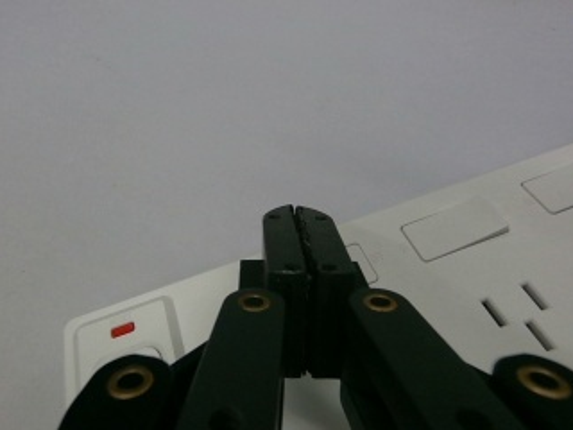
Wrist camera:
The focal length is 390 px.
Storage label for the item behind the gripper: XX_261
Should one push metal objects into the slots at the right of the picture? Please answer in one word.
No
At what distance from the camera does the power strip at (x=509, y=260) appear? Use centimeters. Digits only.
11.4
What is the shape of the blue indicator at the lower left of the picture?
It is red and rectangular.
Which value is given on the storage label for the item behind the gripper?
The storage label gives the value XX_261.
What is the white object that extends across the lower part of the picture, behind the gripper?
A power strip
